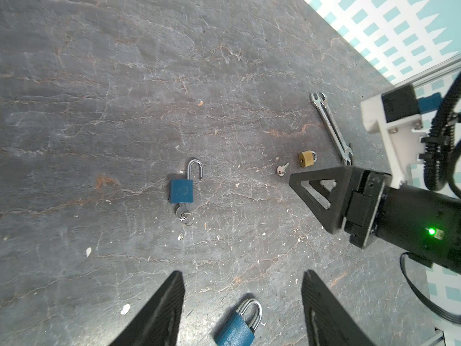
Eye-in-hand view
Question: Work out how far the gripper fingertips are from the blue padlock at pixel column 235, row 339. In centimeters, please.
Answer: 17.2

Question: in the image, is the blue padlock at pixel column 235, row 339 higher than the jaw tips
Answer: no

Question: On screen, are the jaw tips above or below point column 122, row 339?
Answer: above

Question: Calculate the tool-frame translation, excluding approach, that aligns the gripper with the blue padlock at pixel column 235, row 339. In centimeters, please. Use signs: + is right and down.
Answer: (-0.6, 16.4)

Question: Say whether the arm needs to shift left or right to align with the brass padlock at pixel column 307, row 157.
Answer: right

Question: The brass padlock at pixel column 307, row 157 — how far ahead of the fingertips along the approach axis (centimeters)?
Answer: 25.3

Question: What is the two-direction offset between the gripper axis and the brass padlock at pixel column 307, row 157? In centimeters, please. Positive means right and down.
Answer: (11.8, 4.7)

